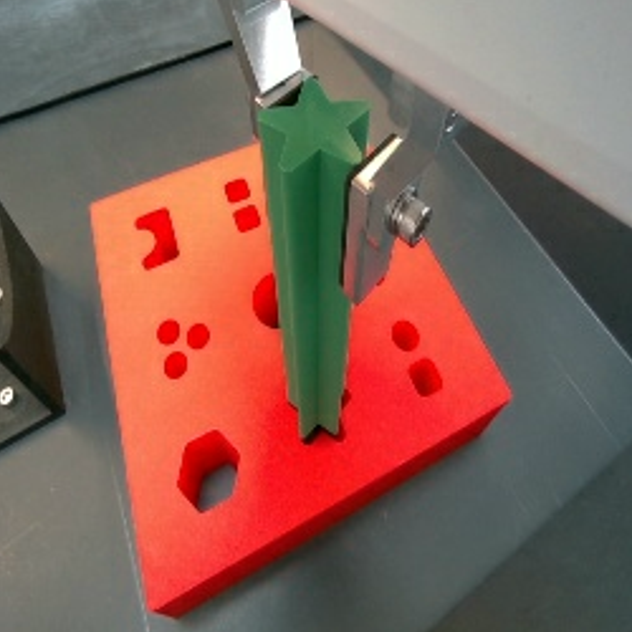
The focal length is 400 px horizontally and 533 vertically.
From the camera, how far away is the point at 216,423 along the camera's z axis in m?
0.23

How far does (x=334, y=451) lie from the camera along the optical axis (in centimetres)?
23.1

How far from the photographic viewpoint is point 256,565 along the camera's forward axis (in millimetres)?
234

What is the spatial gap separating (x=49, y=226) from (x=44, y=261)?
3.2 cm

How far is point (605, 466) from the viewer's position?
11.29 inches

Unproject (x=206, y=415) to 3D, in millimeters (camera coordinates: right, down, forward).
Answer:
(-66, 45, 237)

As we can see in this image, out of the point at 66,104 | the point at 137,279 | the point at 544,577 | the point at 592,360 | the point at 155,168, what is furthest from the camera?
the point at 66,104

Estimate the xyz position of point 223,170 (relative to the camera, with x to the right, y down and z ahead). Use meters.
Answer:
(-0.076, -0.090, 0.322)

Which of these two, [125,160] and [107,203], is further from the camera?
[125,160]

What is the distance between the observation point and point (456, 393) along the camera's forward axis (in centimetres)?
25.0

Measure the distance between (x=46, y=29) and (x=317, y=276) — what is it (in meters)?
0.45

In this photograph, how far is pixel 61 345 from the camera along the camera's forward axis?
1.006ft

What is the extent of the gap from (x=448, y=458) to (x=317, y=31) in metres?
0.42

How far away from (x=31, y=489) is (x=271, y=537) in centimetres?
17.7

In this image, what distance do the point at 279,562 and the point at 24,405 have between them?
0.20 metres

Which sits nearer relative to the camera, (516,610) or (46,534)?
(516,610)

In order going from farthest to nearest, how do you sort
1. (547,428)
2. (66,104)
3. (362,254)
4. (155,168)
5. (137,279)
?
(66,104), (155,168), (547,428), (137,279), (362,254)

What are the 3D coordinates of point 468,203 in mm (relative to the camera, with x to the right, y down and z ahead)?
(149, -83, 387)

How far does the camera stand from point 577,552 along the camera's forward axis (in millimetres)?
241

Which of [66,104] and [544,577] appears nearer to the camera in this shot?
[544,577]

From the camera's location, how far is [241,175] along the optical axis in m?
0.32

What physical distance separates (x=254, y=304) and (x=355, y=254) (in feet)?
0.55

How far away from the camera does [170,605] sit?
7.99 inches
